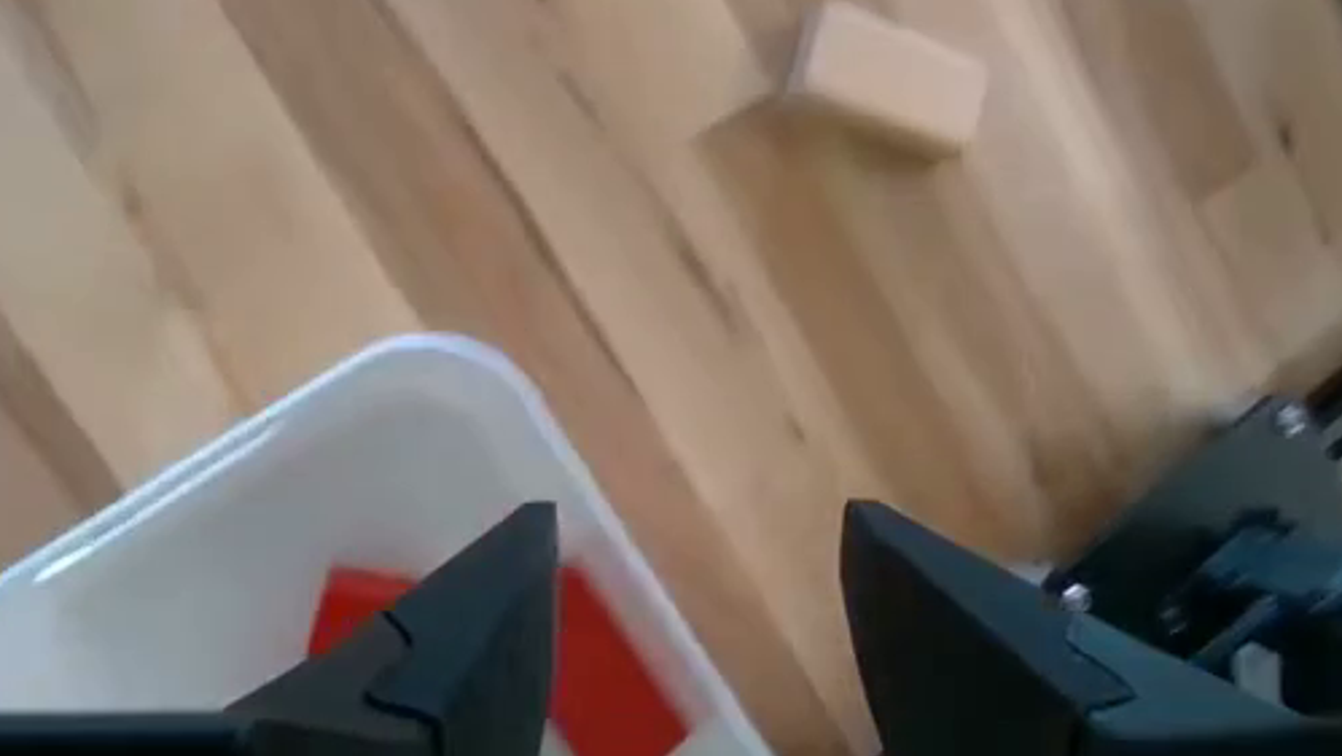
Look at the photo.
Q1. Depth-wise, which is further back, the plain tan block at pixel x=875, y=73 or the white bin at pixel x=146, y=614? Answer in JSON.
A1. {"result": "plain tan block"}

